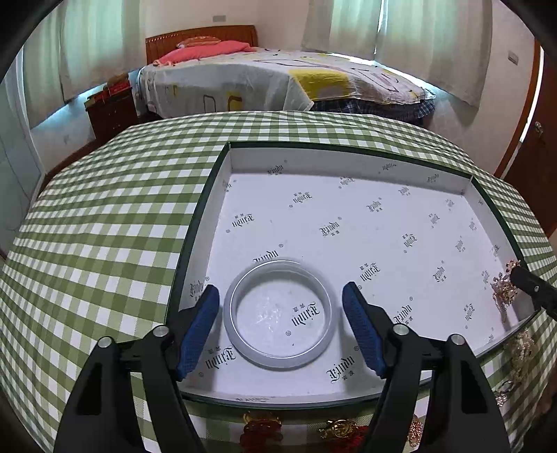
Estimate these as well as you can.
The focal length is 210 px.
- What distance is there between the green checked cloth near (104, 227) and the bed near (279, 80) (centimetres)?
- 46.8 centimetres
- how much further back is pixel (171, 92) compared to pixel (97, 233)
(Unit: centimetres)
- 70.8 centimetres
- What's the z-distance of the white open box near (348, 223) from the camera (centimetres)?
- 17.7 centimetres
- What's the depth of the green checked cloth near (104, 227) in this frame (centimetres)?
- 16.6 centimetres
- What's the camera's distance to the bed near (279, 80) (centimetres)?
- 41.2 centimetres
